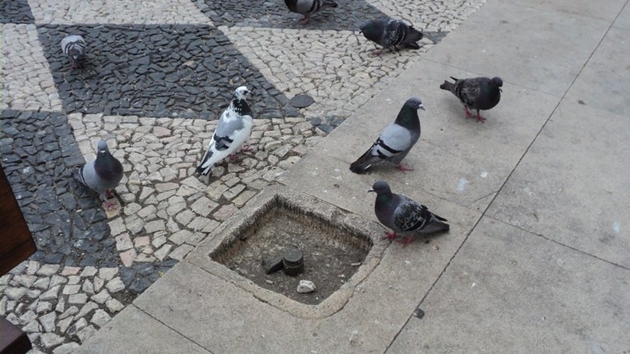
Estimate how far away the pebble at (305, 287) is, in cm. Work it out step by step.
Edges: (296, 288), (316, 288)
Actual span ≈ 15.6 cm
Span in the image = 316 − 296 = 20 px
Focal length ≈ 580 px
Distance from the camera = focal length × actual span / span in the image = 580 × 15.6 / 20 = 452.4 cm
